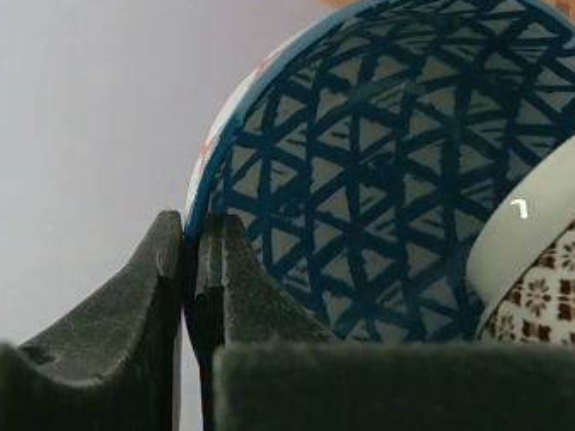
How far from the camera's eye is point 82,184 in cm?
60.6

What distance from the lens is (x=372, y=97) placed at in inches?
7.11

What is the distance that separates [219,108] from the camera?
1.988 ft

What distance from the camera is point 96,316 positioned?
0.290 feet

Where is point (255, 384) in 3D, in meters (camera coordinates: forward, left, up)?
(0.034, 0.002, -0.008)

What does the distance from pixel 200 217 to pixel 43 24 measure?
0.564m

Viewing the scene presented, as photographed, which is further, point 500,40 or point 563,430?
point 500,40

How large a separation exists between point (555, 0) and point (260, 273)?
403 mm

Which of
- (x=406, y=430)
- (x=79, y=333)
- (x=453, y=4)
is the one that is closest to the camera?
(x=406, y=430)

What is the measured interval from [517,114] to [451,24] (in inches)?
1.51

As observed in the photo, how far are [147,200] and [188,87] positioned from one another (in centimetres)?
11.0

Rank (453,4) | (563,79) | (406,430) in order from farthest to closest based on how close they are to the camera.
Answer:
(563,79) > (453,4) > (406,430)

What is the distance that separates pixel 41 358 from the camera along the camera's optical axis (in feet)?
0.233

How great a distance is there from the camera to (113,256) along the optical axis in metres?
0.600

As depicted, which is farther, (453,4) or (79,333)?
(453,4)

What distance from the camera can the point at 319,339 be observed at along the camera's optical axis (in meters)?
0.083

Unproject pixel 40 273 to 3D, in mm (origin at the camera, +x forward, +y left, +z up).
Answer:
(602, 225, -53)

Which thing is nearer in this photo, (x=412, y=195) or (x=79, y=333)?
(x=79, y=333)

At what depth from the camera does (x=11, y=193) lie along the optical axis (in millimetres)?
608

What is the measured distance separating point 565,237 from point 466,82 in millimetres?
78

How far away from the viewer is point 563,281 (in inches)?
4.44

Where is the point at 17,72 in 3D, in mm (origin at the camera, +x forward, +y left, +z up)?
(617, 260, 137)

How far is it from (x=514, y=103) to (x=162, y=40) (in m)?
0.481
